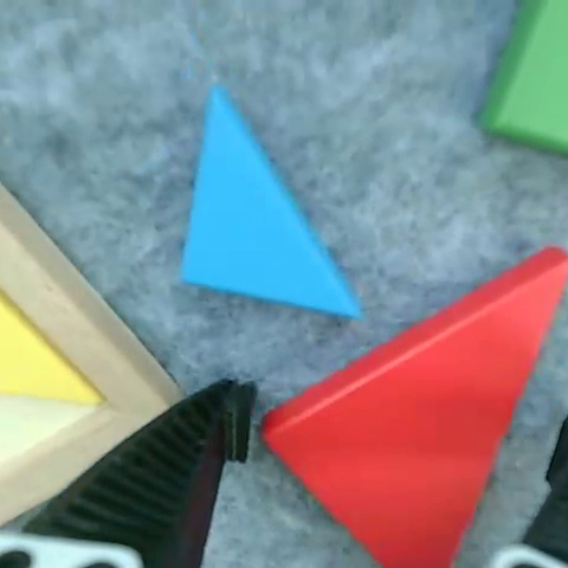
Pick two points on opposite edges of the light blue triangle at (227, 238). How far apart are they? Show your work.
Real span ~ 2.3 cm
Edge pixels: (182, 267), (291, 198)
Apparent span = sqrt((291 - 182)**2 + (267 - 198)**2) = 129 px
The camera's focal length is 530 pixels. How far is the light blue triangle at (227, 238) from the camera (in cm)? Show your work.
Depth = focal length * real span / apparent span = 530 * 2.3 / 129 = 9.4 cm
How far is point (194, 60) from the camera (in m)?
0.088
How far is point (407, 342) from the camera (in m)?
0.105
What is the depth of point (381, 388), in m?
0.106
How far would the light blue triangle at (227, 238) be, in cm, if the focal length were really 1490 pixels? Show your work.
Depth = focal length * real span / apparent span = 1490 * 2.3 / 129 = 26.6 cm
